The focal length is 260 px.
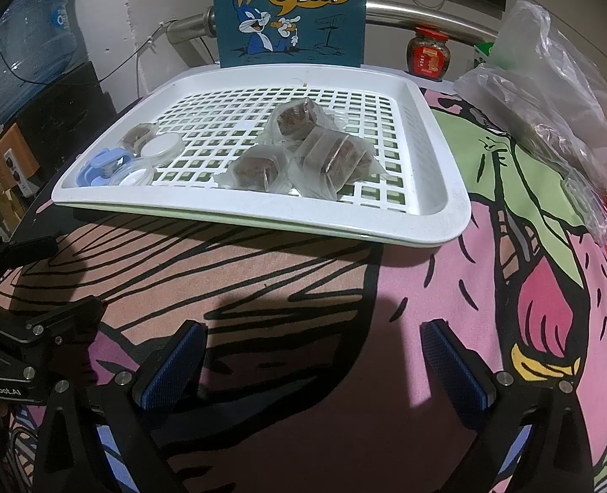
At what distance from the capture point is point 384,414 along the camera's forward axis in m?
0.088

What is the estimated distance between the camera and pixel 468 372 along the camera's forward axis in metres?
0.063

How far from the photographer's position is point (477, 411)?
5.2cm

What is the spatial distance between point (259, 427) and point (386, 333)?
0.231 feet

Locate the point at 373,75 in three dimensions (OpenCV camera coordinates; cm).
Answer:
(8.0, -19.9, 24.6)

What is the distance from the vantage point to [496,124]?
248 millimetres

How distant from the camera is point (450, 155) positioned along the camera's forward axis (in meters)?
0.137

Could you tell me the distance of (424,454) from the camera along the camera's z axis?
73 millimetres

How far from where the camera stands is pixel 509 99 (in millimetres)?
210

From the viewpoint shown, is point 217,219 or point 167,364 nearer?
point 167,364

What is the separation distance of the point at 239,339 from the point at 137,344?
0.190 feet

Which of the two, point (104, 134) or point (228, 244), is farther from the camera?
point (104, 134)

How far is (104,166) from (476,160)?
0.324 meters

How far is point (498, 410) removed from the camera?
0.145 feet

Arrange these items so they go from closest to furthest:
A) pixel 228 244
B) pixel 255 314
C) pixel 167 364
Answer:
pixel 167 364
pixel 255 314
pixel 228 244

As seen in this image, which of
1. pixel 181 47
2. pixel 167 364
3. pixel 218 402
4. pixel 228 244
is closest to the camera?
pixel 167 364

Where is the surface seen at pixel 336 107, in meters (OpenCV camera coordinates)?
(0.031, -0.137, 0.228)

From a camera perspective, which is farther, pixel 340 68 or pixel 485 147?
pixel 340 68

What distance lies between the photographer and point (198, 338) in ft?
0.323

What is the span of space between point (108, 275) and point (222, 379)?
10.7 cm

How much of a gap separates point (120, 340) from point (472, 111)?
0.439 meters

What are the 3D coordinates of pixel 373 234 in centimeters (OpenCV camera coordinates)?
(2.8, -0.5, 10.2)

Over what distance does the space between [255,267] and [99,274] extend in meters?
0.114
